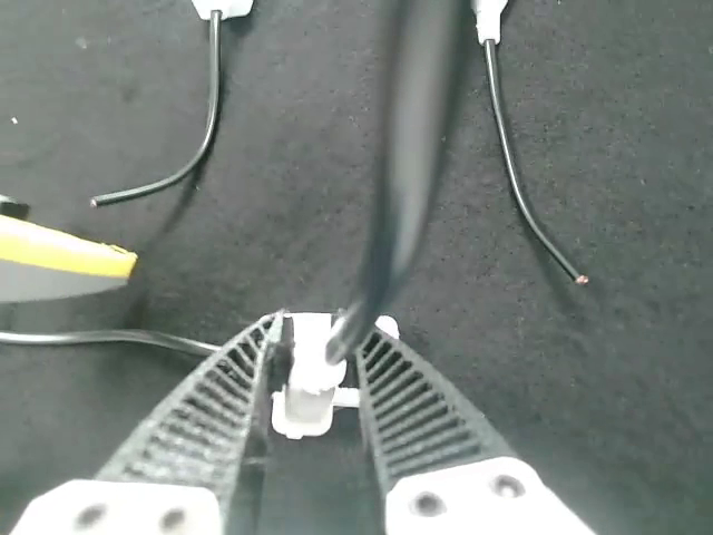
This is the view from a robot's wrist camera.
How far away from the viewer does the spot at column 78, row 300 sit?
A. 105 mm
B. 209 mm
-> B. 209 mm
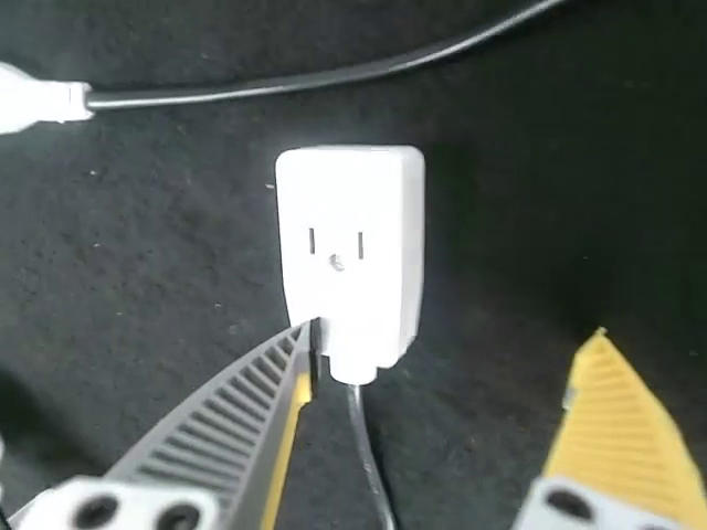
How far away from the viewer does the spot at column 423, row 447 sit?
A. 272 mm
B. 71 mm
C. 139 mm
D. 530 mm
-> C. 139 mm
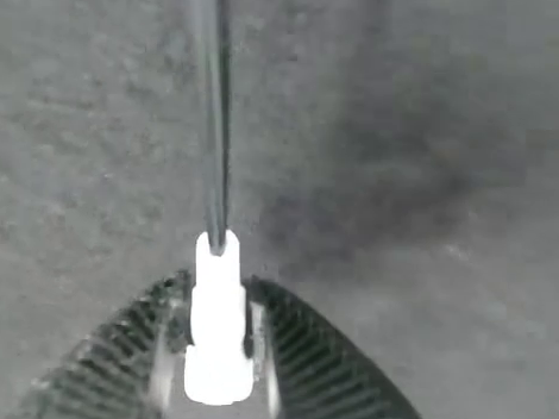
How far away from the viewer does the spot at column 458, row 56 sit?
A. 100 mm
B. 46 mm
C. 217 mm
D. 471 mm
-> A. 100 mm
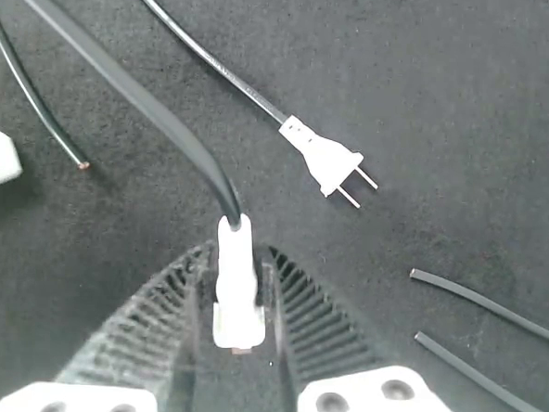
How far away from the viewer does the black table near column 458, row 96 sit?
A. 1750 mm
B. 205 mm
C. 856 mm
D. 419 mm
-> B. 205 mm
